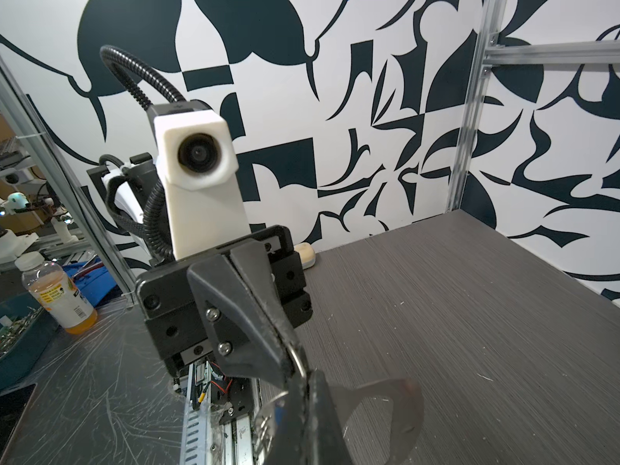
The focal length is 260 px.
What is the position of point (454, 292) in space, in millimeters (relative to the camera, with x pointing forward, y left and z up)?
(591, -328, -128)

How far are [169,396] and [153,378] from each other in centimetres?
5.9

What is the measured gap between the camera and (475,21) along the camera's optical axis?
65.4 cm

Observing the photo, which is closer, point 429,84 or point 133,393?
point 133,393

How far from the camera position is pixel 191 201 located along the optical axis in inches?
5.90

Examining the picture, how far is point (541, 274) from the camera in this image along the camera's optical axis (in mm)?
606

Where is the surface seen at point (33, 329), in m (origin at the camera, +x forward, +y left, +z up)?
(0.553, 0.600, -0.197)

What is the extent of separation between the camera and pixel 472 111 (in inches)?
29.52

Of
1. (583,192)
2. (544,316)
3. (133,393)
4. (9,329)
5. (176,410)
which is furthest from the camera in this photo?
(9,329)

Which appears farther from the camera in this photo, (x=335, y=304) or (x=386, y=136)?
(x=386, y=136)

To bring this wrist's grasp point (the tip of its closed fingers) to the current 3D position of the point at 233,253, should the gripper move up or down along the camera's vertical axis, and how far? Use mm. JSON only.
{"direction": "up", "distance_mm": 40}

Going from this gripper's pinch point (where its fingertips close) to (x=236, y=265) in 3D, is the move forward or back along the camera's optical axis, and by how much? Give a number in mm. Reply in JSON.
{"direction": "forward", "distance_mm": 49}

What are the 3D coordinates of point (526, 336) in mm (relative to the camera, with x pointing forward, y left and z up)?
(491, -409, -184)

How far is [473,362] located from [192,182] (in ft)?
1.76

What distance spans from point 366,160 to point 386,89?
0.17 meters

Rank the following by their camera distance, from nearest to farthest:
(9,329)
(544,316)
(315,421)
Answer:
(315,421), (544,316), (9,329)

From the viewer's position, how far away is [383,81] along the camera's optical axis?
65.7 cm

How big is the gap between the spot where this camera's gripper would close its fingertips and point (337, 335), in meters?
0.47

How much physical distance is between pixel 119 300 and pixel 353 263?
62.9cm

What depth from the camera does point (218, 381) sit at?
1.521 feet

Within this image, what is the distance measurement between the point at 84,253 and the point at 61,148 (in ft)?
1.67

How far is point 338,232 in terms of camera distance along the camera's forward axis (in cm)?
84.2

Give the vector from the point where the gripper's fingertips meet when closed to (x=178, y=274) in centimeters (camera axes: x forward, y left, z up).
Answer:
(4.7, 7.0, 3.0)

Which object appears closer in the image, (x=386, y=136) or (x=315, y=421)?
(x=315, y=421)

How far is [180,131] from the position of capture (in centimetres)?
12.5

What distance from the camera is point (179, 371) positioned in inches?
6.29

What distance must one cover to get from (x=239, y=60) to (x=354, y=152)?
1.147 feet
